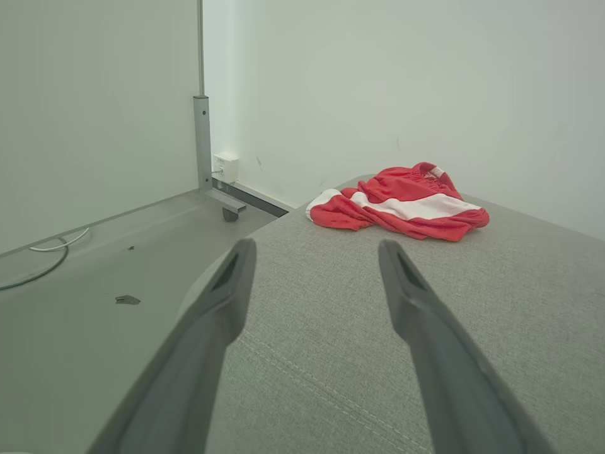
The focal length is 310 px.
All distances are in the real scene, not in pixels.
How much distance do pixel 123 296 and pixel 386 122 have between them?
0.765m

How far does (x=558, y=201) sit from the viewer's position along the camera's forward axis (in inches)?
24.71

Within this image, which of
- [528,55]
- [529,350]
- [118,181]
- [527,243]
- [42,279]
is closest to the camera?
[529,350]

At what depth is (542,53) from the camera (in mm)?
577

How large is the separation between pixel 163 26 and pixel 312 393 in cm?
92.4

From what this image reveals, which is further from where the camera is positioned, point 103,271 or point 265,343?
point 103,271

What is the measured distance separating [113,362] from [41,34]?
66.7 centimetres

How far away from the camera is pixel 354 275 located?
0.314m

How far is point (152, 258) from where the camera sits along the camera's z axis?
83.0cm

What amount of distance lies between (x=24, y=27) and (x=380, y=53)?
749 millimetres

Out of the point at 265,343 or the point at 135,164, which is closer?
the point at 265,343

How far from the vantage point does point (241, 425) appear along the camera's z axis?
196 millimetres

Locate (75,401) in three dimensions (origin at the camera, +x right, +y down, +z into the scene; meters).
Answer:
(-0.375, 0.287, 0.476)

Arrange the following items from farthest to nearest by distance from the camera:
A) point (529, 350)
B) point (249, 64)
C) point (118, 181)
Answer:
point (249, 64), point (118, 181), point (529, 350)

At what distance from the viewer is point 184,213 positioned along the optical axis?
1068 millimetres

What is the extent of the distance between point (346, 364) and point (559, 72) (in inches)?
27.64

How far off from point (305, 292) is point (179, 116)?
806 millimetres

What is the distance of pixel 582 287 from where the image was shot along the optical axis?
30.4cm

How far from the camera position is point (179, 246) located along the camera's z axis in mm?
896

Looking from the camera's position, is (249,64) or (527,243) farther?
(249,64)

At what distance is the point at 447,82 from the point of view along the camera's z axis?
68.0 centimetres

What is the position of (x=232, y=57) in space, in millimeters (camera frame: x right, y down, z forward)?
(-223, -542, 985)

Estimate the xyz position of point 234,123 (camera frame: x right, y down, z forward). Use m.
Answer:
(-0.234, -0.355, 1.065)
